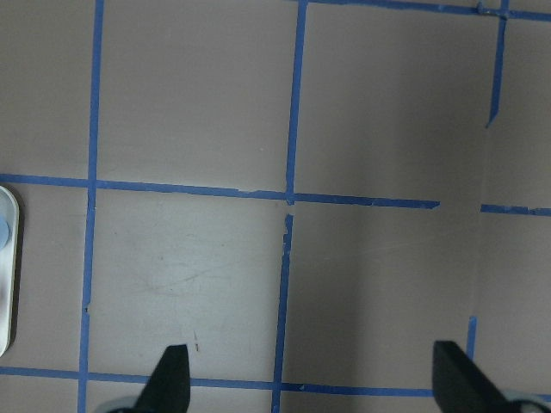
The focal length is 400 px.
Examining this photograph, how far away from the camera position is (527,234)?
0.498 metres

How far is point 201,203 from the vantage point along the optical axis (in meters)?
0.487

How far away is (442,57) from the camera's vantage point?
48.4 centimetres

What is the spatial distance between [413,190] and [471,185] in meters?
0.072

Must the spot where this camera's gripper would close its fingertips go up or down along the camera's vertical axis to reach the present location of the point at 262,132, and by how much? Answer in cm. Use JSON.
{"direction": "up", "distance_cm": 15.0}

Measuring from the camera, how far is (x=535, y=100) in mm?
490

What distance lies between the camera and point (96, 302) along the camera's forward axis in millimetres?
490

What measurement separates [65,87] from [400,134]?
16.06 inches

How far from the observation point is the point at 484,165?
0.493m

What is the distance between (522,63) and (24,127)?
60.8cm

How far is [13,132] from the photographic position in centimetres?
47.7

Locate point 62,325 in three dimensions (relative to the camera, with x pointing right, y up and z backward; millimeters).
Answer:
(-265, -145, -490)

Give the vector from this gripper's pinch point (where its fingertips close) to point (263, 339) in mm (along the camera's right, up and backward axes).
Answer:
(-30, -106, -337)

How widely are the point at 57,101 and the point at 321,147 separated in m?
0.322

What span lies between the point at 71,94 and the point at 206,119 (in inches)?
6.38

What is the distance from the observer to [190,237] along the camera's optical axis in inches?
19.23

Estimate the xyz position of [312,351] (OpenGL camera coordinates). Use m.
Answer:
(0.044, -0.179, -0.499)

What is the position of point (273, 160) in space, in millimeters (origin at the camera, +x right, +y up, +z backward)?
(-6, 58, -486)

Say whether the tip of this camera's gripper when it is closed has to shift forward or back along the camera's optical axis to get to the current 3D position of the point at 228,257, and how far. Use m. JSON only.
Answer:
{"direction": "forward", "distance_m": 0.331}

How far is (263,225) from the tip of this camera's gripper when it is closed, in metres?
0.333

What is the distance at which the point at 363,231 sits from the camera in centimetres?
49.3

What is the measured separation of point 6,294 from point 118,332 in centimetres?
14.1
